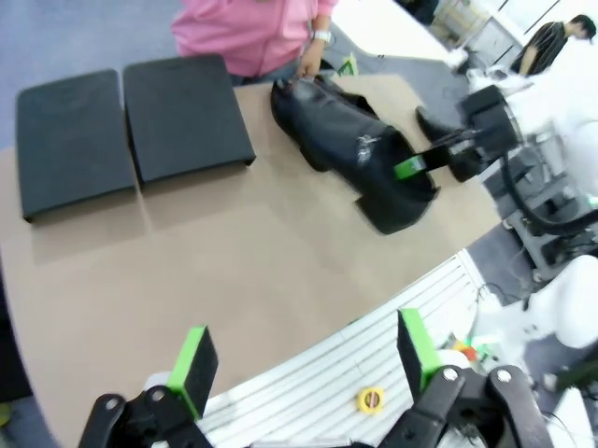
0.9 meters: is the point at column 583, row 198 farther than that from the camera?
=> yep
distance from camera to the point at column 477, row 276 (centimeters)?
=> 96.2
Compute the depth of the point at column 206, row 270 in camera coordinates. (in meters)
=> 0.566
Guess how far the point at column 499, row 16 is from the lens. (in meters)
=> 2.481
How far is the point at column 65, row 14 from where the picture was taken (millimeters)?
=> 1754
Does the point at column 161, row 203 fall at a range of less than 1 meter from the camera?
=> yep
